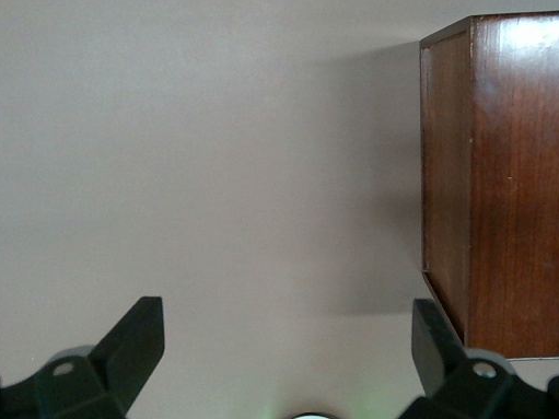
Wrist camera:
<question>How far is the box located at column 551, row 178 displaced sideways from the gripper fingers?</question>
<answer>23.6 centimetres to the right</answer>
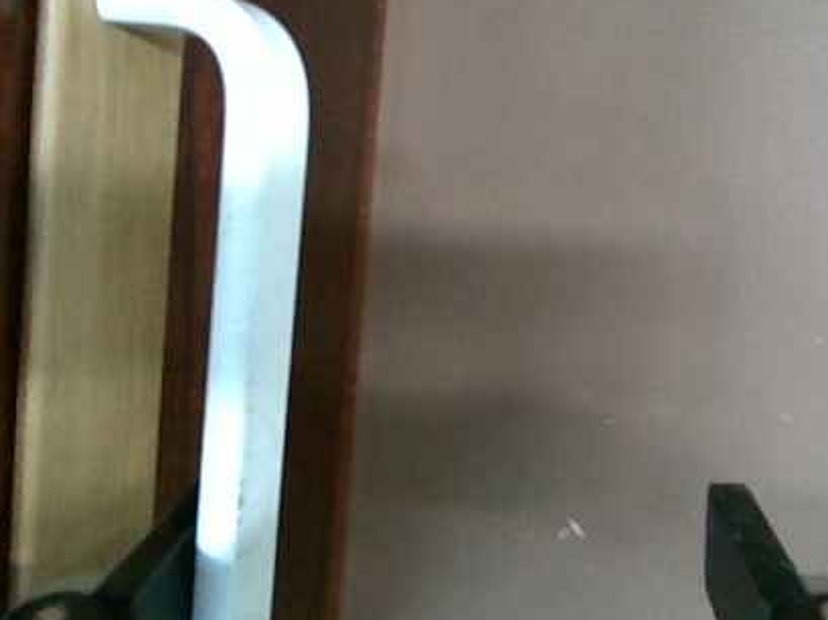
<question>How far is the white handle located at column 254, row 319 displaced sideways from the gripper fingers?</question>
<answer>3.0 centimetres to the left</answer>
